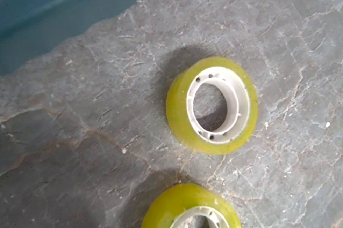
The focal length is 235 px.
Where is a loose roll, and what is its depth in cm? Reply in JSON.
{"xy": [162, 223], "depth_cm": 10.7}
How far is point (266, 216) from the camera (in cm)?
14.3
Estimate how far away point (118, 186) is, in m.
0.115
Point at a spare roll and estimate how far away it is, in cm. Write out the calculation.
Pixel: (176, 110)
Edge pixels: (173, 134), (252, 82)
Apparent size = √((252 - 173)² + (134 - 82)²) = 95 px
True size ≈ 4.8 cm
Distance = focal length × true size / apparent size = 235 × 4.8 / 95 = 11.9 cm
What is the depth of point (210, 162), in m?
0.132
